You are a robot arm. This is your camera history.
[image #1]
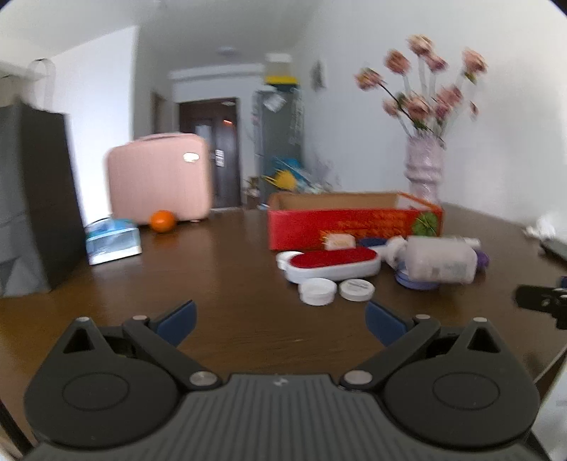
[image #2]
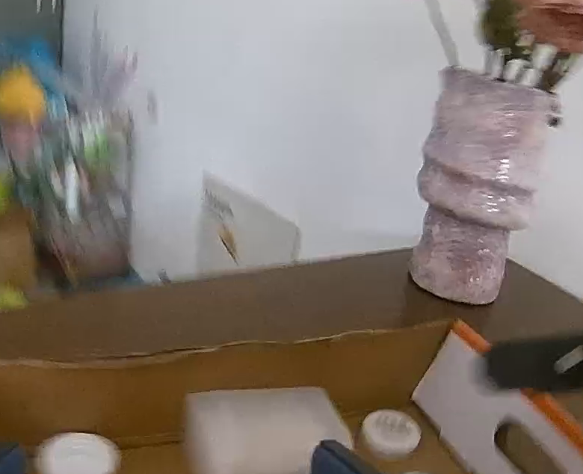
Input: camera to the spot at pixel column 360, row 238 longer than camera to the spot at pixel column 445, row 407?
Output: yes
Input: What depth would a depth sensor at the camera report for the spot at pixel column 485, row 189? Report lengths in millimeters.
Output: Close to 539 millimeters.
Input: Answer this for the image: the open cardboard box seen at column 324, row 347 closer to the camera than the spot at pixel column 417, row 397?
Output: yes
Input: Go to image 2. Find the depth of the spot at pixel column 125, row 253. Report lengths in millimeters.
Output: I'd say 2027 millimeters.
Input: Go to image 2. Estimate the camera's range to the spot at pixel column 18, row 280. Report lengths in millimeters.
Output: It's roughly 1816 millimeters from the lens.
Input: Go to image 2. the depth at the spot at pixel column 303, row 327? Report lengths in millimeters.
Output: About 485 millimeters from the camera.
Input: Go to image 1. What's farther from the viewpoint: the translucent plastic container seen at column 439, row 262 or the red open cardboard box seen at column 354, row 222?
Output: Probably the red open cardboard box.
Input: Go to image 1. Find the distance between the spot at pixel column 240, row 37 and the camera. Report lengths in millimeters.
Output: Roughly 2824 millimeters.
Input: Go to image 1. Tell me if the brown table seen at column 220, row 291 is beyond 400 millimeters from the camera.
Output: no
